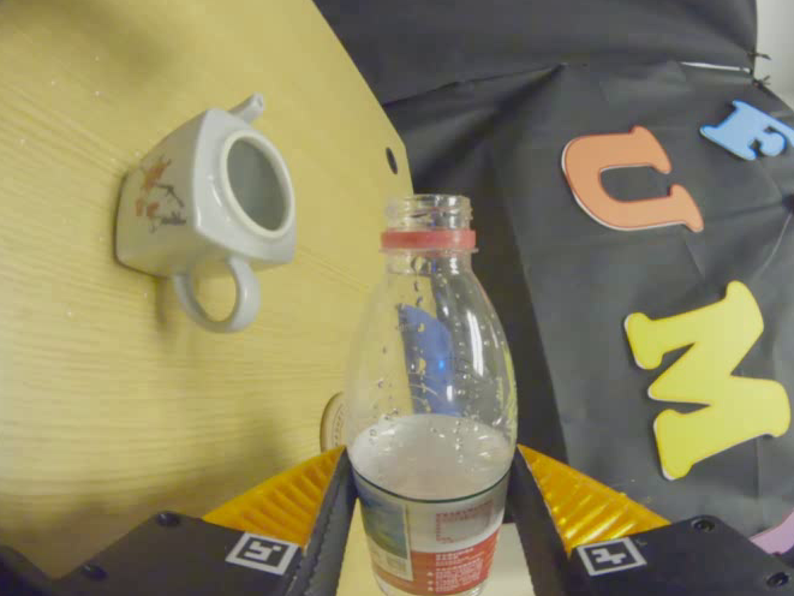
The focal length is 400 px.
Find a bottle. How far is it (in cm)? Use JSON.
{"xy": [428, 437], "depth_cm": 10.6}
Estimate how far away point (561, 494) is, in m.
0.101
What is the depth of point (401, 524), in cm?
10.7
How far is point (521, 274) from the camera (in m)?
0.734
